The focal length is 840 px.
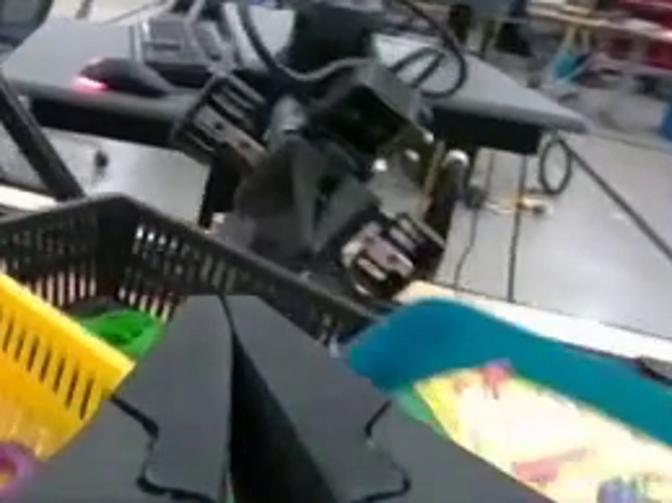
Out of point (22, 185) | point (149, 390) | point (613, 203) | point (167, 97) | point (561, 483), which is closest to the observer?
point (149, 390)

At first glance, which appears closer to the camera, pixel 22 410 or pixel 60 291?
pixel 22 410

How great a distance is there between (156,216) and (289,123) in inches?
6.65

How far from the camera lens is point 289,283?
371 millimetres

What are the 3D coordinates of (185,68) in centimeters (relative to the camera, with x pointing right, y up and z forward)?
(-22.2, 27.0, 122.4)

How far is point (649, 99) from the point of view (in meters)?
5.807

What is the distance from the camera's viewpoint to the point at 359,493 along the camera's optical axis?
0.064 m

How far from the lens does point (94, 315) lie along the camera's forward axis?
1.283ft

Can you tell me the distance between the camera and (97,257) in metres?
0.397

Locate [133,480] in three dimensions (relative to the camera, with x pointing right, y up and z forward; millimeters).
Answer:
(-15, -17, 61)

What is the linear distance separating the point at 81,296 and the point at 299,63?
259 mm

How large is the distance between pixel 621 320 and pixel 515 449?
10.751 feet

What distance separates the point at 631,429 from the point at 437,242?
26.0cm

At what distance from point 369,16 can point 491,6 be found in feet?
1.522

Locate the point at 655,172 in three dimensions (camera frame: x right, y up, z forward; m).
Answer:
(1.889, 0.504, 5.706)

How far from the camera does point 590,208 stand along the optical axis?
15.637ft

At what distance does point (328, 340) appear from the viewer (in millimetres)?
361

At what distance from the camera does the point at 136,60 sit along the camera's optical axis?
1.268 metres

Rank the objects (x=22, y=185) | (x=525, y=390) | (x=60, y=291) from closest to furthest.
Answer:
(x=525, y=390) → (x=60, y=291) → (x=22, y=185)

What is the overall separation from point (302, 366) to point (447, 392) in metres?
0.226

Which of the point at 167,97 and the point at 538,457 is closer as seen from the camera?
the point at 538,457

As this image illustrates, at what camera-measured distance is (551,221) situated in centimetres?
436.6
